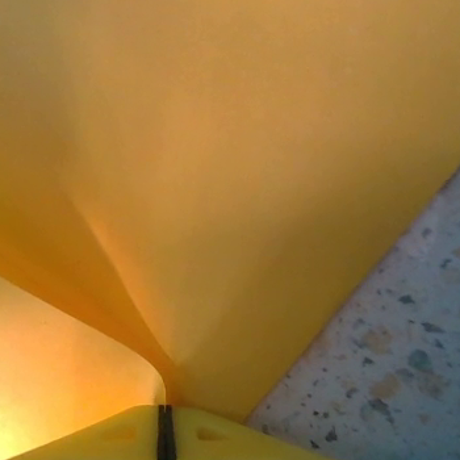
The move that takes the tool tip to the paper at (235,116), in its own frame, is 0.01 m to the right, 0.06 m up and 0.01 m forward.
